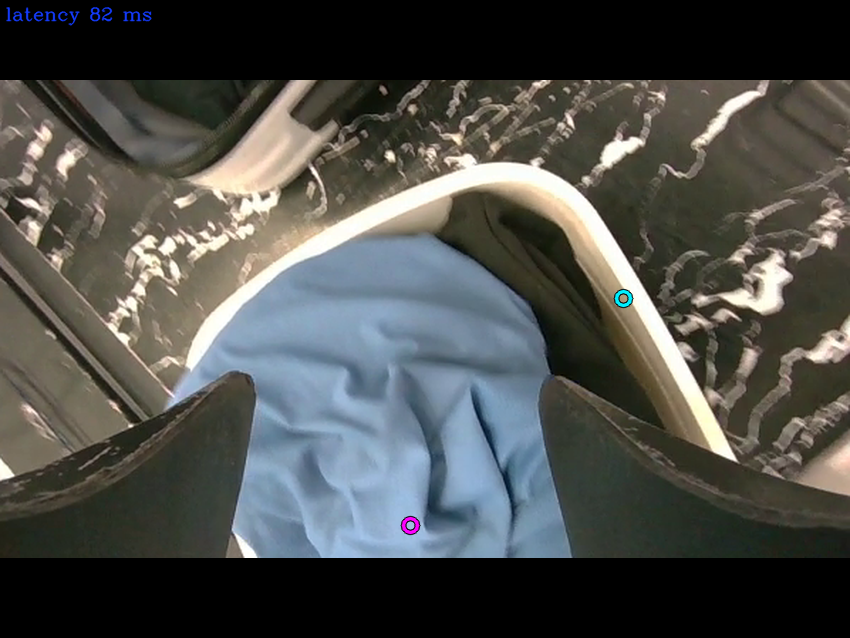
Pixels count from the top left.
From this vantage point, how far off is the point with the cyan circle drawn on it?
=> The point with the cyan circle drawn on it appears at a camera distance of 29.7 centimeters.
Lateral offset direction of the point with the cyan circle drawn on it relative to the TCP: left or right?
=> To reach the point with the cyan circle drawn on it, the hand has to go right.
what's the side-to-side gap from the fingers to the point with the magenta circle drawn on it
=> The left-right offset of the point with the magenta circle drawn on it with respect to the end effector is 0.6 centimeters right.
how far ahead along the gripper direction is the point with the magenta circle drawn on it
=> Moving straight along its axis, the tool tip reaches the level of the point with the magenta circle drawn on it after 0.9 centimeters.
